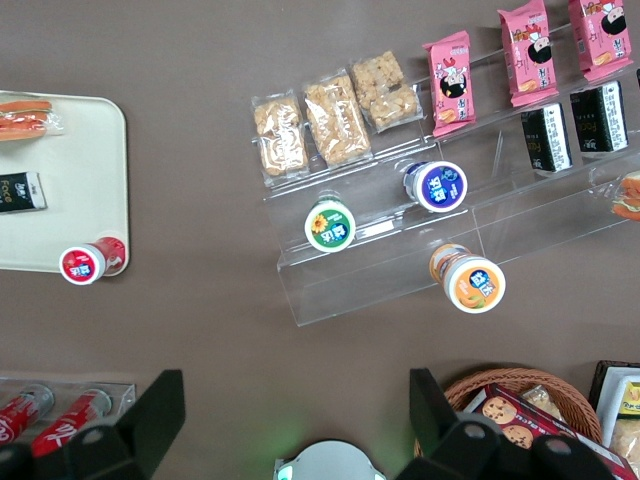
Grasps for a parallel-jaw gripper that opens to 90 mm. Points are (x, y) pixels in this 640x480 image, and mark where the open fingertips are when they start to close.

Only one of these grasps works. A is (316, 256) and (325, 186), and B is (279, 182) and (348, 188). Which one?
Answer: A

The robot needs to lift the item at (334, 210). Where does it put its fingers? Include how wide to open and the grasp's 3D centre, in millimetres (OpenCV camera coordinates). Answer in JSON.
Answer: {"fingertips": [[297, 224], [361, 221]], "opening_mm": 75, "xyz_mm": [6, -20, 449]}

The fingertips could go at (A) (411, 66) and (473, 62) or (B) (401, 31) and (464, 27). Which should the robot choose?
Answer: A

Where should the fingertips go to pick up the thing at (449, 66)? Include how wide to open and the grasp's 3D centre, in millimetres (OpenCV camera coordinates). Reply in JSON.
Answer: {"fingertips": [[417, 98], [473, 85]], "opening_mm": 78, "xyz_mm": [163, -201, 517]}

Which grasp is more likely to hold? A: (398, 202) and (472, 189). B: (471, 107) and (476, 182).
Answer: A

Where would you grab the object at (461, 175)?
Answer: [[426, 218], [442, 153]]

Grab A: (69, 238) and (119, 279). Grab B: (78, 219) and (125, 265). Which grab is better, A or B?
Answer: A

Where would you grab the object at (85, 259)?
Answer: [[80, 236], [105, 283]]

